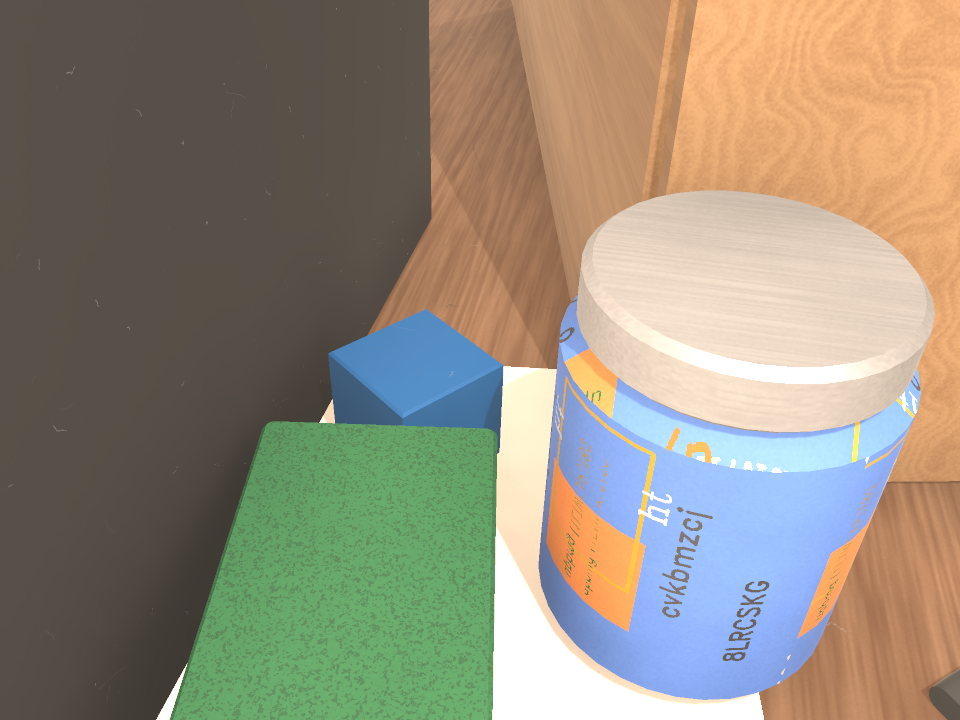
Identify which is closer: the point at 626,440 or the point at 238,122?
the point at 626,440

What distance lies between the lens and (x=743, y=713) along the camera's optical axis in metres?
0.211

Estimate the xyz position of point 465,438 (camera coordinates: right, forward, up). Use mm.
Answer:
(-4, 229, -20)

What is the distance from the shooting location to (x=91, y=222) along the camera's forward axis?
0.154 metres

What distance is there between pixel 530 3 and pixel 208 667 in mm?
417

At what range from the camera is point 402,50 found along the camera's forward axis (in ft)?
1.023

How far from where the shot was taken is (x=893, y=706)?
215mm

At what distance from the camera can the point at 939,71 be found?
0.193 m

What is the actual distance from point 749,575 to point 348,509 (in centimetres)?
8.9

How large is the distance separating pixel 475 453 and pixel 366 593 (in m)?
0.048

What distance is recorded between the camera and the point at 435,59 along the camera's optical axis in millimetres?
546

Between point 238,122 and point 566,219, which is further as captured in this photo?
point 566,219

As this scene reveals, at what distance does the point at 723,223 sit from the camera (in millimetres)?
191

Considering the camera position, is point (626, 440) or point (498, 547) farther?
point (498, 547)

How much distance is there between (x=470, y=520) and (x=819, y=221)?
101 mm

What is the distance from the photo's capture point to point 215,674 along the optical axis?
17.5cm

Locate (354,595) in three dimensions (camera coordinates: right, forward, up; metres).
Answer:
(-0.026, 0.190, -0.049)
